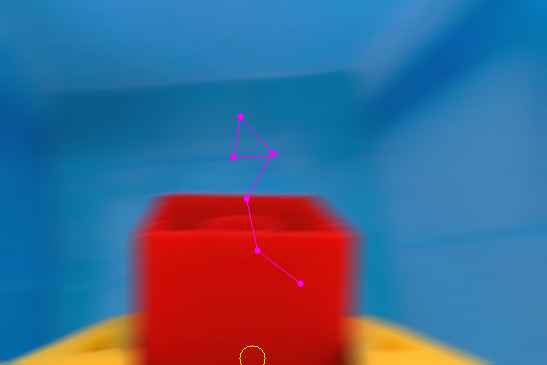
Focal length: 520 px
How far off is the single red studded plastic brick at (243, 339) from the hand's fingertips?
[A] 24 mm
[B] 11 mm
A

